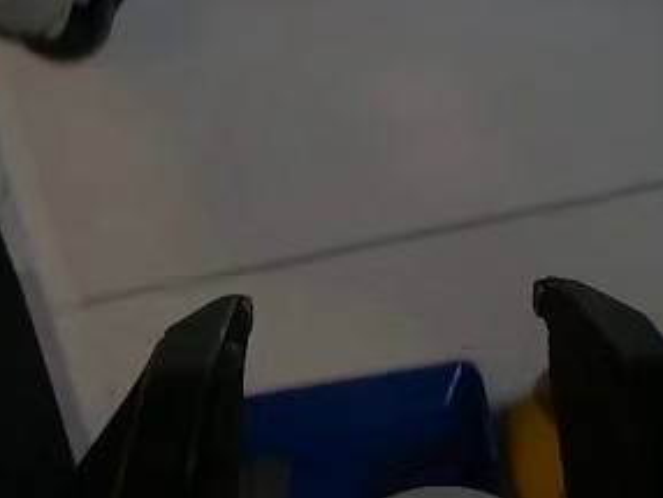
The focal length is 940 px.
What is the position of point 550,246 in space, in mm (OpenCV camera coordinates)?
(150, -3, 651)

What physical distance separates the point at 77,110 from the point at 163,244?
105 millimetres

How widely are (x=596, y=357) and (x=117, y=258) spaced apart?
54.6 centimetres

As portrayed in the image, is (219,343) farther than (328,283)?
No

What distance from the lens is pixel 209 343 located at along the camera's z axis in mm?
95

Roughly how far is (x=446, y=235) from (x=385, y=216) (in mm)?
44

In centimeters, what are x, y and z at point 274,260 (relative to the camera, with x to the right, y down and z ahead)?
(-3.8, 0.7, 63.1)

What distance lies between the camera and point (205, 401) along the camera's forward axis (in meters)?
0.088

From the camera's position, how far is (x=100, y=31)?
0.545 metres

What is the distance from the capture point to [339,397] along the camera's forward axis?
67.6 centimetres

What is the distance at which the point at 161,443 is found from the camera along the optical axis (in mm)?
82

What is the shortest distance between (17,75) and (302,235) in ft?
0.680

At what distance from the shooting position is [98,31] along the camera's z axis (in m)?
0.544

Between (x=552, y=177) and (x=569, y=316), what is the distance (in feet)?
1.766

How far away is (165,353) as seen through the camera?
94mm

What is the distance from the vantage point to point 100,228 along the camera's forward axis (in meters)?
0.607

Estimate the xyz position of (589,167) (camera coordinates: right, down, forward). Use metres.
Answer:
(0.173, -0.055, 0.629)

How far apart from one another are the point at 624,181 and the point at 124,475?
1.968ft

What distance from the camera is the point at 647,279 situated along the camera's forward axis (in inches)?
26.36
